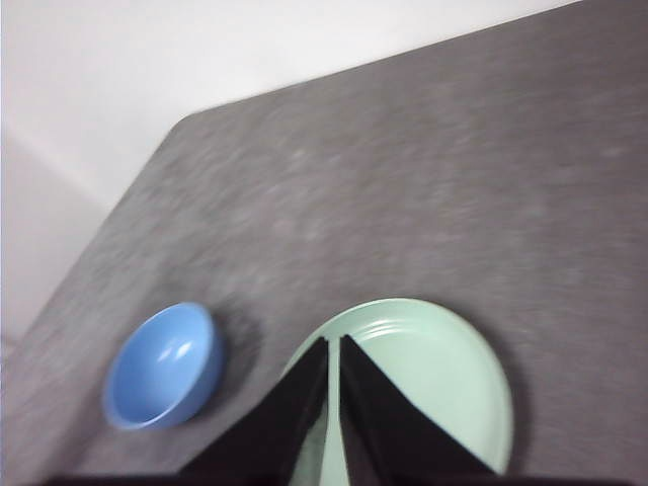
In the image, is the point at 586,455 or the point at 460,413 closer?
the point at 586,455

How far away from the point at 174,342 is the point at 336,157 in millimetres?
319

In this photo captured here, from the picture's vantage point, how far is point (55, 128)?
3.698 ft

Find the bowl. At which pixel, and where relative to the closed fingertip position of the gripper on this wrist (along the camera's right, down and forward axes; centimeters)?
(165, 365), offset (-19.2, 11.2, 40.3)

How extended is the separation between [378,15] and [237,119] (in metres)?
0.33

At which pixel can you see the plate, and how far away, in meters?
[436,375], 0.371 meters

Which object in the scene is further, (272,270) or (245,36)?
(245,36)

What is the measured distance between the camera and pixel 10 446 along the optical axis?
59.4cm

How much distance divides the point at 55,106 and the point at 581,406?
3.894 feet

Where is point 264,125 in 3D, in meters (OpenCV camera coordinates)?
(-0.118, -0.205, 0.802)

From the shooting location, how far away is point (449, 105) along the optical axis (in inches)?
22.94

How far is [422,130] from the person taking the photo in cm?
57.9

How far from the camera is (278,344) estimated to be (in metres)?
0.48

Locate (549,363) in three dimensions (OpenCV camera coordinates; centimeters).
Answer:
(16.0, 9.0, 33.9)

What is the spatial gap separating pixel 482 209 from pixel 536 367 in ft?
0.56

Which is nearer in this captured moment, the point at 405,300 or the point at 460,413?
the point at 460,413

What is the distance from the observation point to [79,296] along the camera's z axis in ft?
2.45

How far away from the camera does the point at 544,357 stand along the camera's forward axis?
34.3cm

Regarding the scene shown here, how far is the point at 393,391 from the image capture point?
0.09m
